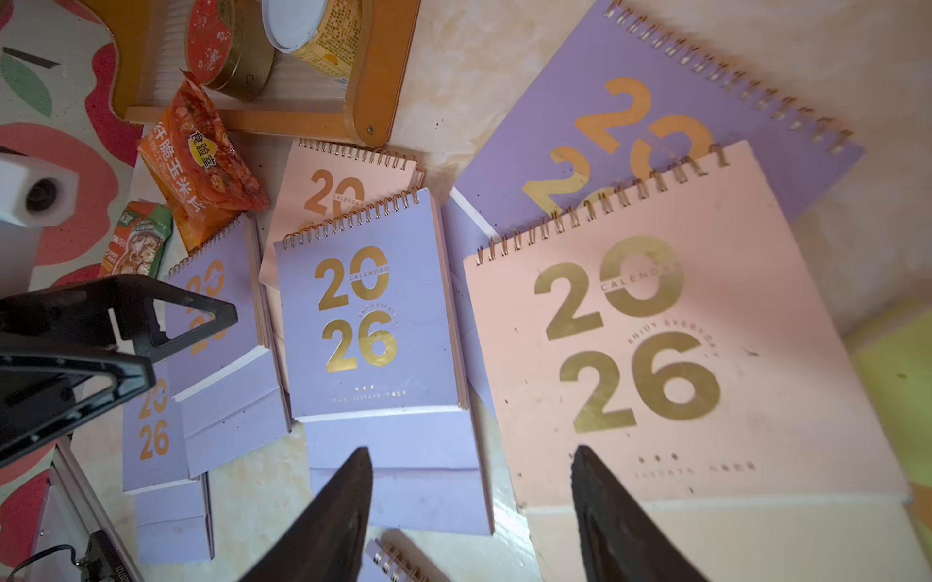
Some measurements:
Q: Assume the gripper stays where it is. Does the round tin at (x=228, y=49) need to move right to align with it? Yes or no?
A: yes
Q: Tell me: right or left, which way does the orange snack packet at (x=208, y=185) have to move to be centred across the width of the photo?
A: right
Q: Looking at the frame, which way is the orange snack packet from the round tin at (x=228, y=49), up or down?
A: down
